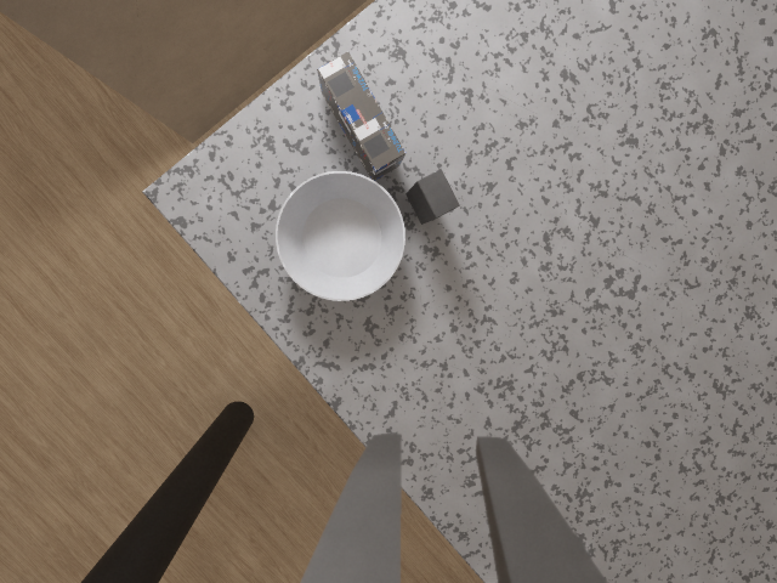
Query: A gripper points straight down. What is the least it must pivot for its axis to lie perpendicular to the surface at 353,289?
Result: 70 degrees
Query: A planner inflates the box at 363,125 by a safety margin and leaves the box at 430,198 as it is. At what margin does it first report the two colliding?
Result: 3.0 centimeters
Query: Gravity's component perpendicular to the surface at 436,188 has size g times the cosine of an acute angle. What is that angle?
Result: 0 degrees
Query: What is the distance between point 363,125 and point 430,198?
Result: 9.9 centimeters
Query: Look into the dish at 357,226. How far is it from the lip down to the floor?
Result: 5.2 centimeters
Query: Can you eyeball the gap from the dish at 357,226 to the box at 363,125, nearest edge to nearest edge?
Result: 0.7 centimeters
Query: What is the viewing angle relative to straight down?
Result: 6 degrees
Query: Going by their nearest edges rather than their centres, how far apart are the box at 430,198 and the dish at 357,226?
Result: 2.2 centimeters
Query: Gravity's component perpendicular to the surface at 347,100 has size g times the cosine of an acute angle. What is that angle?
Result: 0 degrees
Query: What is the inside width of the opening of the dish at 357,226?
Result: 12.7 centimeters
